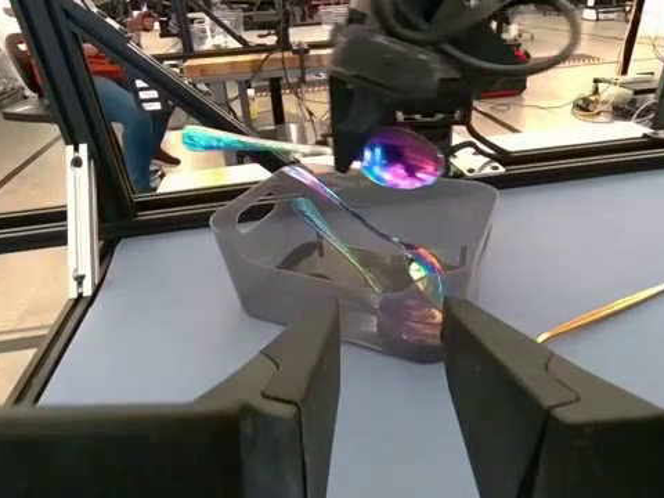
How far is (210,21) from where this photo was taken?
5.728 feet

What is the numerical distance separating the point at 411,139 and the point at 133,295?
28.7 cm

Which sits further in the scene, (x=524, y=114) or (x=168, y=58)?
(x=524, y=114)

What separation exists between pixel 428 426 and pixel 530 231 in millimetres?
265

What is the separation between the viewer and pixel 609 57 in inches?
165.37

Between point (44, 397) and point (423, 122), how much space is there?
429 millimetres

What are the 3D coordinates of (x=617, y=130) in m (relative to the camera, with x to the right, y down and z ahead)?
(0.422, -0.175, 0.641)

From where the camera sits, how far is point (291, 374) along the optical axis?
0.220ft

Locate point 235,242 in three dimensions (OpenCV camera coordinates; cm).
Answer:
(-7.5, -0.5, 35.5)

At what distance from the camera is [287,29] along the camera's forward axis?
5.393 feet

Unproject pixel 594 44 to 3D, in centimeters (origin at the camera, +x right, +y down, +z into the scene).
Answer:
(270.3, -210.2, 447.7)

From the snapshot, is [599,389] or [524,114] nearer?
[599,389]

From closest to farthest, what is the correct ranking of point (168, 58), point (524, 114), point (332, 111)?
point (332, 111)
point (168, 58)
point (524, 114)

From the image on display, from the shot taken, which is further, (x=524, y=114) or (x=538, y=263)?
(x=524, y=114)

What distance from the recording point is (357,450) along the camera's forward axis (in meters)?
0.256

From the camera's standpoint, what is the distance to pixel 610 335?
12.32 inches

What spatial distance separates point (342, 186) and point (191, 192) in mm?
240

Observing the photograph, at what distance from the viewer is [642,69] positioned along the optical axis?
3718 millimetres

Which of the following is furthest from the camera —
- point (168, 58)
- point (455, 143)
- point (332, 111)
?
point (168, 58)

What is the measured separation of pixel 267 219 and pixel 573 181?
1.265 ft

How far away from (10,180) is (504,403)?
3.970 m

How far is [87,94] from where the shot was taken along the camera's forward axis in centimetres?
44.5

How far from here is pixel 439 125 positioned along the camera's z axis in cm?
49.6
